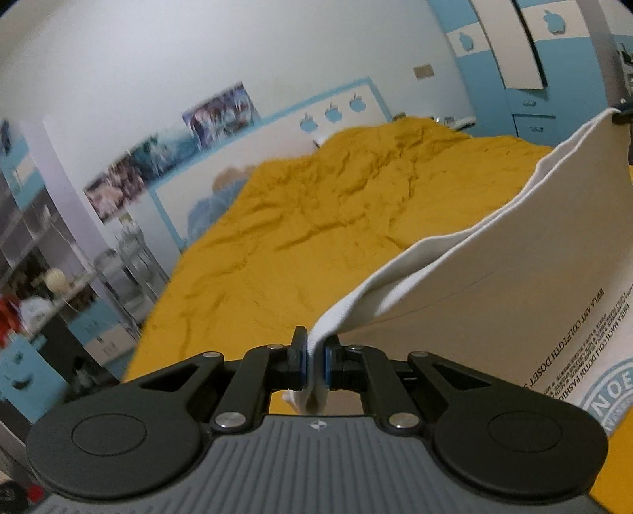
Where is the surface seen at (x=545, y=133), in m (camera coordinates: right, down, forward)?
(1.469, -0.835, 1.315)

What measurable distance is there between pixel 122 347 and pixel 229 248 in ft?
3.88

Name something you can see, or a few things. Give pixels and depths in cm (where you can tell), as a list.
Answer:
- wrinkled mustard-yellow cover (316, 221): 97.2 cm
- cream-white small garment (526, 253)

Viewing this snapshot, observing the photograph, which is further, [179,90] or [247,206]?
[179,90]

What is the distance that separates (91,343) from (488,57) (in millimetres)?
3276

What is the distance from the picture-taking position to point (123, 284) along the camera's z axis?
1515mm

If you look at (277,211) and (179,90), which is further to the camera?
(179,90)

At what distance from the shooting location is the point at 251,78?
5.004ft

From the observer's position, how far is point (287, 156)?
5.537ft

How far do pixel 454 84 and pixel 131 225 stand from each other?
8.389 ft

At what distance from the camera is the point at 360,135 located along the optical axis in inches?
53.22

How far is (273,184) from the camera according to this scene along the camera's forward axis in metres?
1.32

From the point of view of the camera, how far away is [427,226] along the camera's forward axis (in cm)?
61.1

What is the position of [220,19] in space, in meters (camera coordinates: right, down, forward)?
(-0.604, -1.552, 1.316)

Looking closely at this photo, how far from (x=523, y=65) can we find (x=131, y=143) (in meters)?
2.50

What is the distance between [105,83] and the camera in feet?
4.23

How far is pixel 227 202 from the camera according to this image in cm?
132.6

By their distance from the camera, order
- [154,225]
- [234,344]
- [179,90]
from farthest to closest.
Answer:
[154,225]
[179,90]
[234,344]
